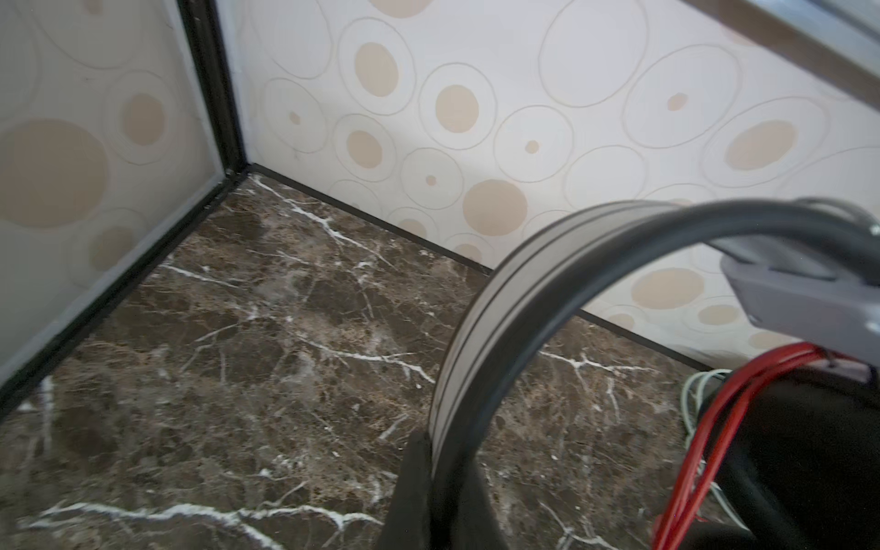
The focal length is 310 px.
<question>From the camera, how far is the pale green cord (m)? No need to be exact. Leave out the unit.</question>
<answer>0.54</answer>
